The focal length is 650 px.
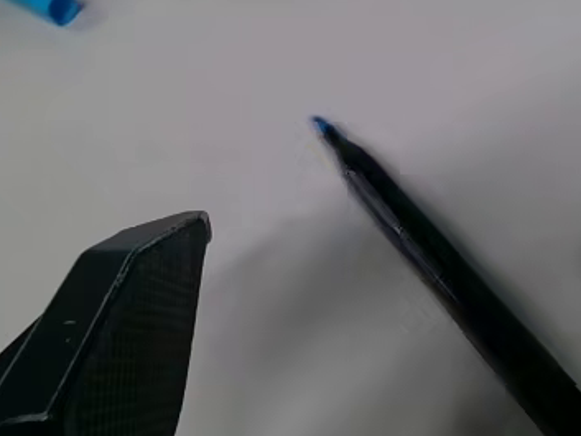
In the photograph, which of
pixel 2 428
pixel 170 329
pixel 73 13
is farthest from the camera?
pixel 73 13

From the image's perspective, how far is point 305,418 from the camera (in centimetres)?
12.8

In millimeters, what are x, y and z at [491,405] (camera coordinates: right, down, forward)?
(40, 37, 128)

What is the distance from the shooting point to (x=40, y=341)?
2.63 inches

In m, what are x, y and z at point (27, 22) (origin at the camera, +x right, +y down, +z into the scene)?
(-0.085, -0.063, 0.214)

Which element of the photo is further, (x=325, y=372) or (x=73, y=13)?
(x=73, y=13)

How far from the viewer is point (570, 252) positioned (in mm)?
143

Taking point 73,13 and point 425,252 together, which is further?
point 73,13

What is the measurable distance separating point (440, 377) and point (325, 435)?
2.6 cm

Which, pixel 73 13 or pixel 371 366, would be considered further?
pixel 73 13

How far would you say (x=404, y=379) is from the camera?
0.436 feet

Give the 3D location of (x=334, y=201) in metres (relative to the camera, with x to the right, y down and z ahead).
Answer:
(0.011, -0.004, 0.160)

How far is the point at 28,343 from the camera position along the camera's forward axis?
0.067m

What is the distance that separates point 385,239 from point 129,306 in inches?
3.50

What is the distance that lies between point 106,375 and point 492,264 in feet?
0.333

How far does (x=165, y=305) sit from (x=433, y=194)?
91 mm

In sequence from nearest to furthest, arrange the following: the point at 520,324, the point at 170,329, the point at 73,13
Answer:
the point at 170,329 < the point at 520,324 < the point at 73,13

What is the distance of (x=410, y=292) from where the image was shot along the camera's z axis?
0.473 feet

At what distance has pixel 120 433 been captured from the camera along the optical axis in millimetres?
70

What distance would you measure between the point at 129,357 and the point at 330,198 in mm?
94

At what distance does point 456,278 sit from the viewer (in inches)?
5.48

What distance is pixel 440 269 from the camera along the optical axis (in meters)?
0.141

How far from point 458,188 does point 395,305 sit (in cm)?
3.6
